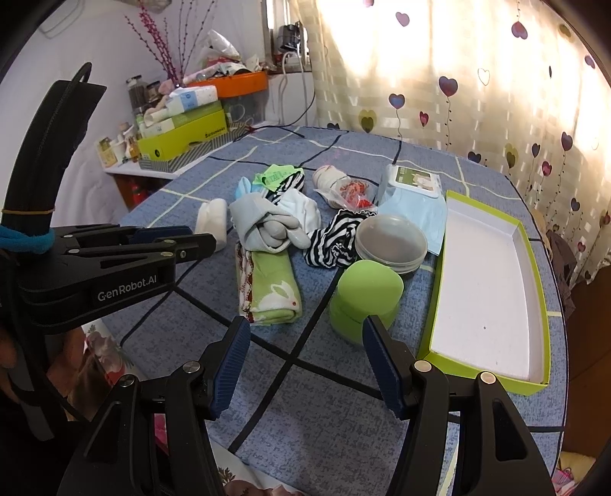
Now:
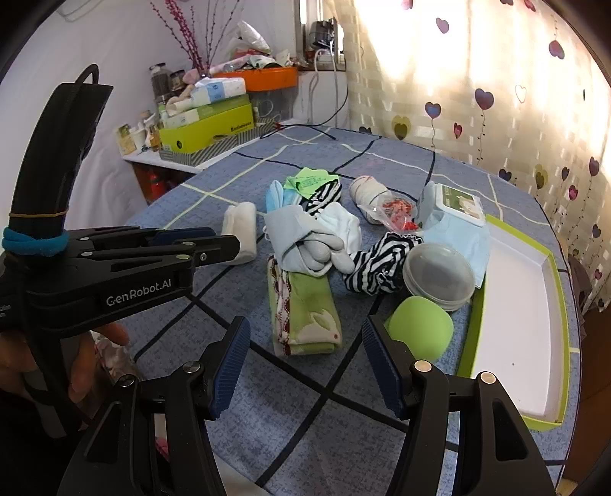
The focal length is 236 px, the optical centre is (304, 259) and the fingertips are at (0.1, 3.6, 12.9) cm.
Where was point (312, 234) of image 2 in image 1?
[269, 215]
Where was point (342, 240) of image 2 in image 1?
[298, 219]
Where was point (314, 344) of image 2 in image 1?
[274, 311]
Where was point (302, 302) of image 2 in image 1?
[264, 276]
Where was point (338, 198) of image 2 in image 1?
[301, 187]
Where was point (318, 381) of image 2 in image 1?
[283, 348]
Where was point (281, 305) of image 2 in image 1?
[244, 279]
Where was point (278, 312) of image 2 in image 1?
[242, 285]
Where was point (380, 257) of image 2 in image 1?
[334, 232]
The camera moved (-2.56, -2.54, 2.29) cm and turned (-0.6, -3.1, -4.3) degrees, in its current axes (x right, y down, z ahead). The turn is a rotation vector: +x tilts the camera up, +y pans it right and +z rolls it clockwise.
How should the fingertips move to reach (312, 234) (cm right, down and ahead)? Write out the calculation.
Match in image 1: (269, 215)
Lens distortion: small
Corrected for the turn = (269, 215) rotated by (0.6, 3.1, 4.3) degrees = (285, 211)
Parallax in x = 285 - 312 = -27 px
Pixels from centre = 285 - 304 = -19 px
Depth = (focal length * move right - pixels from centre * move ahead) / parallax = (236 * (-2.56) - (-19) * 2.29) / (-27) = (-604.16 - (-43.51)) / (-27) = -560.65 / (-27) = 20.8 cm
Right of the camera = (x - centre x) * depth / focal length = (312 - 304) * 20.8 / 236 = 0.7 cm
Down from the camera = (y - centre y) * depth / focal length = (234 - 259) * 20.8 / 236 = -2.2 cm
Offset = (right, down, depth) - fingertips = (0.7, -2.2, 20.8) - (0.1, 3.6, 12.9) = (0.6, -5.8, 7.9) cm
Is that point where the fingertips would close? no
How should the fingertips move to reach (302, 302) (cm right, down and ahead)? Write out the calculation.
Match in image 1: (264, 276)
Lens distortion: small
Corrected for the turn = (264, 276) rotated by (0.6, 3.1, 4.3) degrees = (276, 271)
Parallax in y = 271 - 302 = -31 px
Pixels from centre = 271 - 259 = 12 px
Depth = (focal length * move down - pixels from centre * move ahead) / parallax = (236 * (-2.54) - 12 * 2.29) / (-31) = (-599.44 - 27.48) / (-31) = -626.92 / (-31) = 20.2 cm
Right of the camera = (x - centre x) * depth / focal length = (302 - 304) * 20.2 / 236 = -0.2 cm
Down from the camera = (y - centre y) * depth / focal length = (302 - 259) * 20.2 / 236 = 3.7 cm
Offset = (right, down, depth) - fingertips = (-0.2, 3.7, 20.2) - (0.1, 3.6, 12.9) = (-0.3, 0.1, 7.3) cm
Is that point where the fingertips would close? no
